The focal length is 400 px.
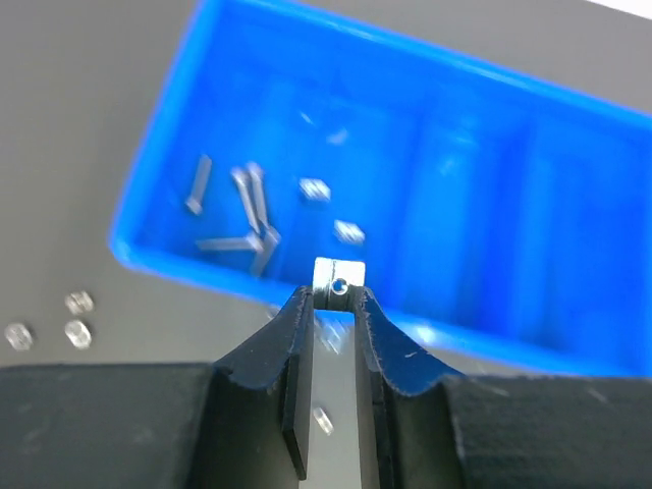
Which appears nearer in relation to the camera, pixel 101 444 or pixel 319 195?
pixel 101 444

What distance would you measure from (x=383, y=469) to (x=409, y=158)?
1.002ft

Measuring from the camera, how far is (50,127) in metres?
0.312

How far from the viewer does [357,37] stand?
0.270m

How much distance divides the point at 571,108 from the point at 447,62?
0.100 metres

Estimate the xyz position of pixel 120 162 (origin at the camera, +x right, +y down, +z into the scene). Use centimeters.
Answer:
(-16.8, -6.6, 31.4)

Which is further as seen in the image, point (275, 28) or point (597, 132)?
point (597, 132)

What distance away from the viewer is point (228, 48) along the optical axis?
298mm

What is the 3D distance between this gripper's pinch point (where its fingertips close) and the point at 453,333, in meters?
0.119

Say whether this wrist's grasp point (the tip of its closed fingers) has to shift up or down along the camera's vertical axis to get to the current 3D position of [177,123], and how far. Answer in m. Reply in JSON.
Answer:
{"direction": "up", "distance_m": 0.094}

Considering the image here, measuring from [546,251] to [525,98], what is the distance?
5.20 inches

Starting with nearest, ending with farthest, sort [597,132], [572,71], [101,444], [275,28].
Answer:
[101,444] < [275,28] < [597,132] < [572,71]

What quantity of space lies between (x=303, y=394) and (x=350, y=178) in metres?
0.263

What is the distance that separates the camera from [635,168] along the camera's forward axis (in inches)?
11.97

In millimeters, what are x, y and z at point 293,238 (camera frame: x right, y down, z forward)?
(-30, -5, 315)

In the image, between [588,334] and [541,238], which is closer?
[588,334]

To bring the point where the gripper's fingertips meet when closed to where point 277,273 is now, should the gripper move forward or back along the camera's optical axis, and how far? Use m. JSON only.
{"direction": "forward", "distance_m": 0.159}

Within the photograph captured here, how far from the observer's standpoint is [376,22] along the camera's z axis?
37.9 cm

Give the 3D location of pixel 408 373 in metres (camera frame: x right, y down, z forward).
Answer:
(0.014, 0.023, 0.072)

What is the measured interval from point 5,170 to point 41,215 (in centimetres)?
4.6

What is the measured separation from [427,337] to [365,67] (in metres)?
0.200

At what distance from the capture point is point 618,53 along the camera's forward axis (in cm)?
41.3

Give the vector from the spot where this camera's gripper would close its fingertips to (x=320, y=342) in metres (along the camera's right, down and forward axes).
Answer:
(-0.009, 0.056, 0.157)

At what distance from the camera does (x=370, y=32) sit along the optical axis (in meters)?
0.267

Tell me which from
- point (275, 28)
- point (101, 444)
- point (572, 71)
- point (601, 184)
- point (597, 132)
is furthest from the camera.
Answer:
point (572, 71)

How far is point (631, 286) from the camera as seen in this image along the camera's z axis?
0.277m

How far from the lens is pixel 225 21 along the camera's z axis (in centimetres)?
27.7
